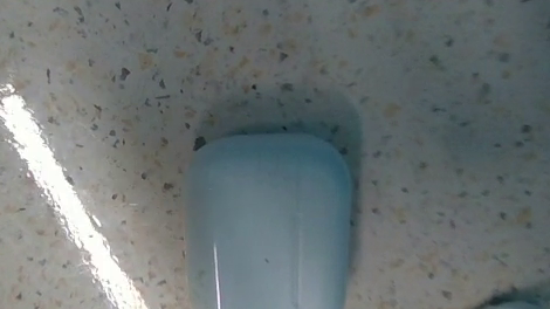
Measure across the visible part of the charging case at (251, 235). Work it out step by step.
Real size ≈ 4.3 cm
Endpoints: (186, 234), (350, 238)
Apparent size = √((350 − 186)² + (238 − 234)²) = 164 px
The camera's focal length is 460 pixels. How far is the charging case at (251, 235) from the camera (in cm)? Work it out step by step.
Depth = focal length × real size ÷ apparent size = 460 × 4.3 ÷ 164 = 12.1 cm
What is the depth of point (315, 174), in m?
0.113
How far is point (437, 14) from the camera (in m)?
0.119
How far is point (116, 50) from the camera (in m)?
0.122
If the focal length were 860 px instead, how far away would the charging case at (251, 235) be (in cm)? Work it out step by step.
Depth = focal length × real size ÷ apparent size = 860 × 4.3 ÷ 164 = 22.5 cm
